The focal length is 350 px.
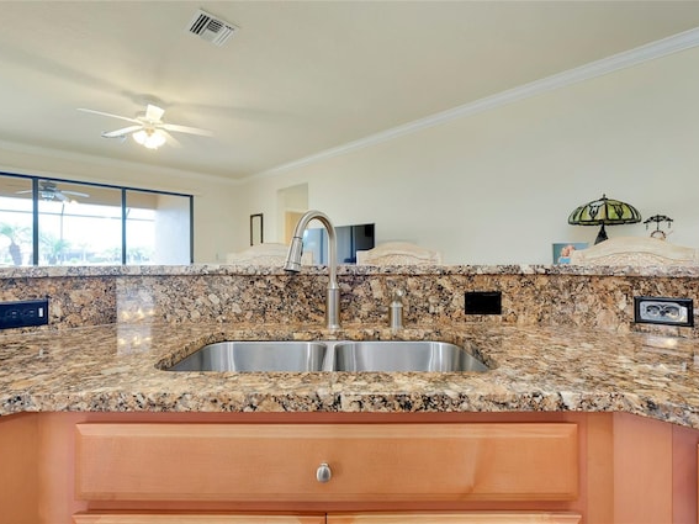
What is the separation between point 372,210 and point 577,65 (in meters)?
2.31

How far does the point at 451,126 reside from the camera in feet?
11.6

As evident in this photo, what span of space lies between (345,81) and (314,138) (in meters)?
1.42

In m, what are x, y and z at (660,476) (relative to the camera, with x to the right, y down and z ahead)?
(0.48, 0.33, 0.55)

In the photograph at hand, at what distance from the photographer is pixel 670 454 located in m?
0.55

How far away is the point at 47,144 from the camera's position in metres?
4.31

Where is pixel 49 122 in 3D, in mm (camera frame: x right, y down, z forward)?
(-3234, -1502, 3624)

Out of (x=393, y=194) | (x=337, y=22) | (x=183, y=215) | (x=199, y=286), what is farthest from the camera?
(x=183, y=215)

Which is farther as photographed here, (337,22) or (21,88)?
(21,88)

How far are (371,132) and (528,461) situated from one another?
3.98m

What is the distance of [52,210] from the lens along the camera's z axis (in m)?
4.66

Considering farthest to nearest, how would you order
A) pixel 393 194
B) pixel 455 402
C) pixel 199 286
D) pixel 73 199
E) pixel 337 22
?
pixel 73 199 → pixel 393 194 → pixel 337 22 → pixel 199 286 → pixel 455 402

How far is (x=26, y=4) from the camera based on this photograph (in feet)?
6.37

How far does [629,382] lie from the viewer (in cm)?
60

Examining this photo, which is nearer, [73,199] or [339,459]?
[339,459]

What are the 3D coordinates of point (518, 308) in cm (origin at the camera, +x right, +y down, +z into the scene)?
(54, 15, 112)

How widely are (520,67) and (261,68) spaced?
2008 mm

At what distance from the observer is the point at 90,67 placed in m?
2.59

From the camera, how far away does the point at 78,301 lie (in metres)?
1.06

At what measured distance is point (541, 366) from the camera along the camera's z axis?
0.69 meters

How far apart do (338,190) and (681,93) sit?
3.32m

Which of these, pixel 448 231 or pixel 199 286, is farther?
pixel 448 231

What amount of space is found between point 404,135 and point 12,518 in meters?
4.05
